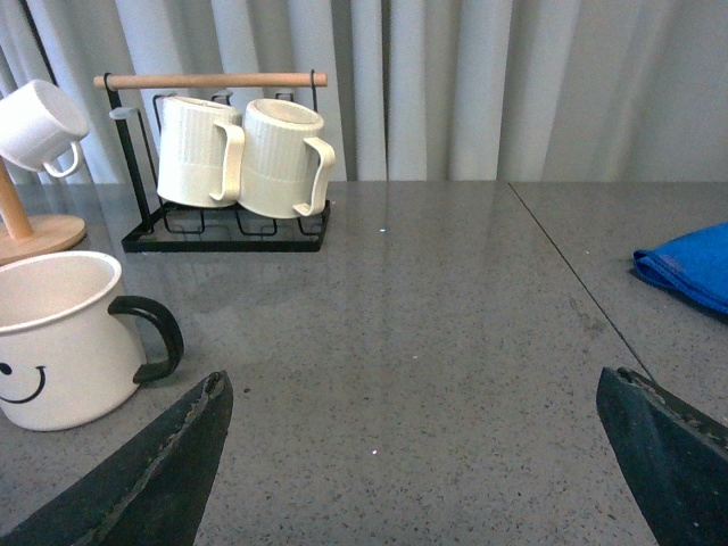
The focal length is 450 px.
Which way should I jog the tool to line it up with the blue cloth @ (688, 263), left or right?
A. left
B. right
B. right

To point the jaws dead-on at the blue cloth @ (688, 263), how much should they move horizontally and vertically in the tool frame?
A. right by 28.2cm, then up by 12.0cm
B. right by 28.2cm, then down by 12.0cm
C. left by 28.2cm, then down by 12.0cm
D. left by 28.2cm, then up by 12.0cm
B. right by 28.2cm, then down by 12.0cm

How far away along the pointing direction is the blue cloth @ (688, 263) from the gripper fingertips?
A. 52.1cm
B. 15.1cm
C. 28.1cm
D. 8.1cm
C. 28.1cm

